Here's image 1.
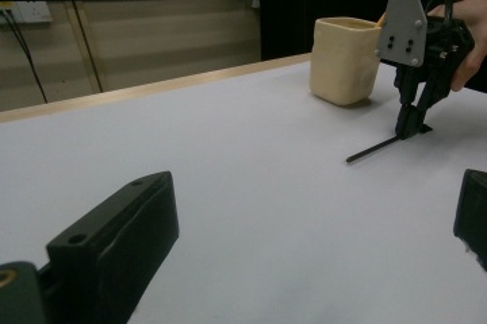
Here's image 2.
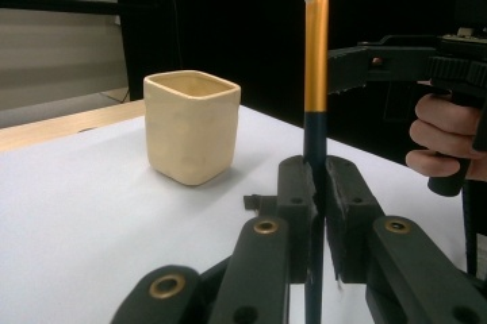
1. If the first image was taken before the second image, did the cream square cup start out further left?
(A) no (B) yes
A
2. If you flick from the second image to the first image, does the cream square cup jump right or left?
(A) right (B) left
A
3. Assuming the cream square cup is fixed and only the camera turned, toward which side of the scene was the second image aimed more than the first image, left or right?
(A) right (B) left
A
